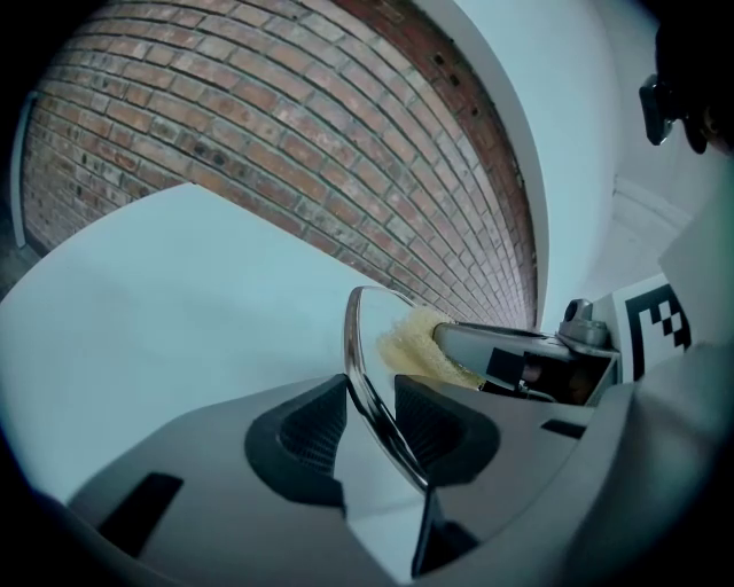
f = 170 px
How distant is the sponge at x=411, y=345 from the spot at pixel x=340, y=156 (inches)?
17.9
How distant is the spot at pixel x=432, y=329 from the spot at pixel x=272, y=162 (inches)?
19.0
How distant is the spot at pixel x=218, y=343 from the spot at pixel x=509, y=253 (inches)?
45.6
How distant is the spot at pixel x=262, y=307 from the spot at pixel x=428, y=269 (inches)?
25.3
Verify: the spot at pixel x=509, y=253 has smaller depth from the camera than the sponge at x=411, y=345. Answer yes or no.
No.
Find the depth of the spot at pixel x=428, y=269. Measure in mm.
689
